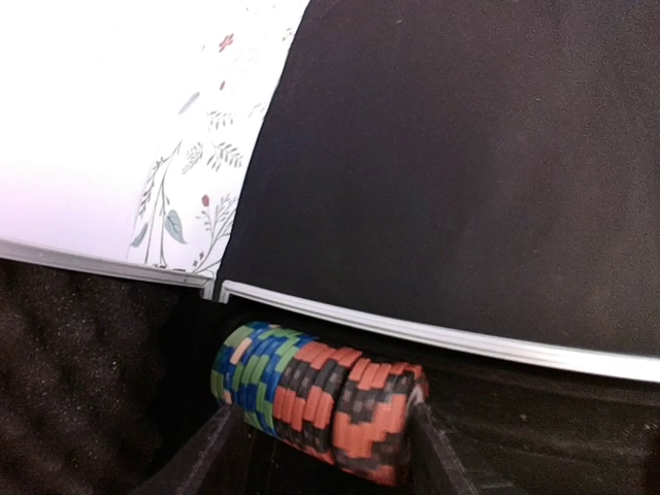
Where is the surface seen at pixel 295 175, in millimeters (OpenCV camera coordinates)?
(-16, -33, 169)

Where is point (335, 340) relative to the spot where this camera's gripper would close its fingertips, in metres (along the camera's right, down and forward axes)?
(0.002, -0.019, 0.021)

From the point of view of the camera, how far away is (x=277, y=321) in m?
0.12

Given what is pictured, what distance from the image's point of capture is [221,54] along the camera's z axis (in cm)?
23.6

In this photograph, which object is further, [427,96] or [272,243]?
[272,243]

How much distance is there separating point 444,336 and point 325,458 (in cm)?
5.1

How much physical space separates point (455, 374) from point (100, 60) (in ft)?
0.92

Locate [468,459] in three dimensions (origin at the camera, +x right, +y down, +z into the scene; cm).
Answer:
(3.0, 4.6, 6.1)

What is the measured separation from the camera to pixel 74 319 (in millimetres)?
92

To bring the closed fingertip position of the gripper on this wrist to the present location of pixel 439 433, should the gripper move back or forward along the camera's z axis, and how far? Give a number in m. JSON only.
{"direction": "back", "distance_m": 0.021}

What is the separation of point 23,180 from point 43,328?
149 millimetres

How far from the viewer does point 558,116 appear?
0.364 ft

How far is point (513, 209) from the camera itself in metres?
0.12

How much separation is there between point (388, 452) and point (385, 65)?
0.16 metres

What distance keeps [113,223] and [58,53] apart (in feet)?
0.43

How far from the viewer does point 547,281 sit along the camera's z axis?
105mm

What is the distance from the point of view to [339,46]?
0.17m

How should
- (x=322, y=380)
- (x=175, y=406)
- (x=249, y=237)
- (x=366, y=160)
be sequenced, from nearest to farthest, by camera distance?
(x=322, y=380) < (x=175, y=406) < (x=366, y=160) < (x=249, y=237)

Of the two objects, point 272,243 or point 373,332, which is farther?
point 272,243

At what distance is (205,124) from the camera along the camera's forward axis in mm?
222

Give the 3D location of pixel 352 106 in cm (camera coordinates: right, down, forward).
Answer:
(1.2, -6.5, 16.0)

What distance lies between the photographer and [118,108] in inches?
8.39

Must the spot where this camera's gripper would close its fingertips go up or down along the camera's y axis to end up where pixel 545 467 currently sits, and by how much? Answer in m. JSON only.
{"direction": "down", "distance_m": 0.023}

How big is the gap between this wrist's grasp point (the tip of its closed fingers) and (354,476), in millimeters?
47

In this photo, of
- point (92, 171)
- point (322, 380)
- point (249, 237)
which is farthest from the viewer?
point (92, 171)

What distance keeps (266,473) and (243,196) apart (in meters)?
0.14

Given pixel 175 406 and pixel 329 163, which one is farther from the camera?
pixel 329 163
